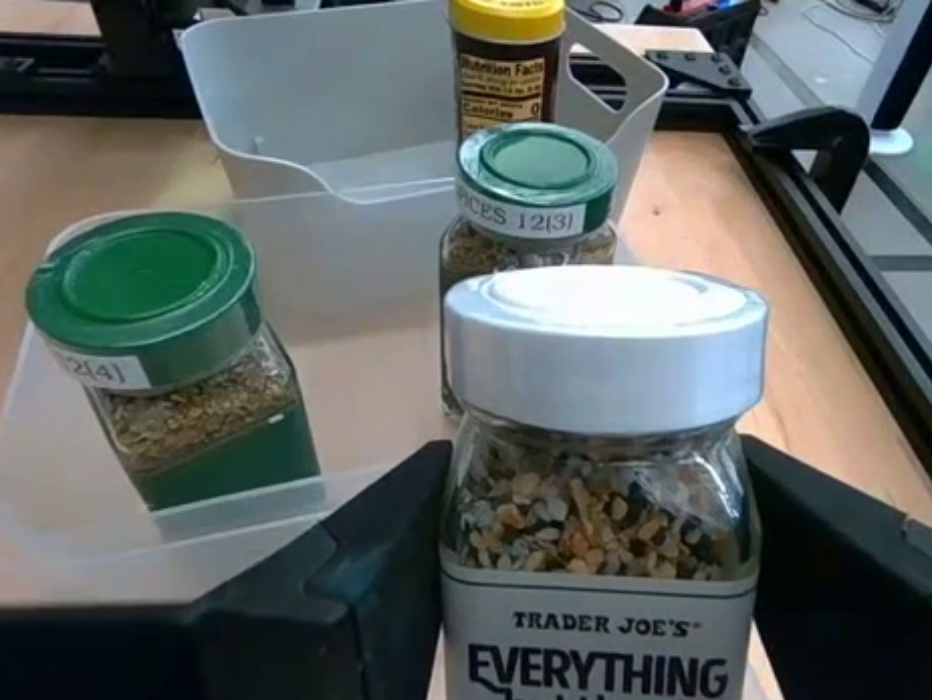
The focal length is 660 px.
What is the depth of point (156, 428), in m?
0.144
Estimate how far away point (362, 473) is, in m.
0.198
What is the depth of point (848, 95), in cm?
290.7
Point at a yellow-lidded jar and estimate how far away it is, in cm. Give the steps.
Position in the image: (507, 31)
Endpoints: (456, 69), (557, 69)
Span in pixels = 557 - 456 = 101 px
Real span: about 4.3 cm
Depth = focal length * real span / span in pixels = 660 * 4.3 / 101 = 28.1 cm
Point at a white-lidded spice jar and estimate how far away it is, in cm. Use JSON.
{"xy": [606, 356], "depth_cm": 7.3}
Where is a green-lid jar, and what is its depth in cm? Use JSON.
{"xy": [144, 311], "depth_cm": 13.0}
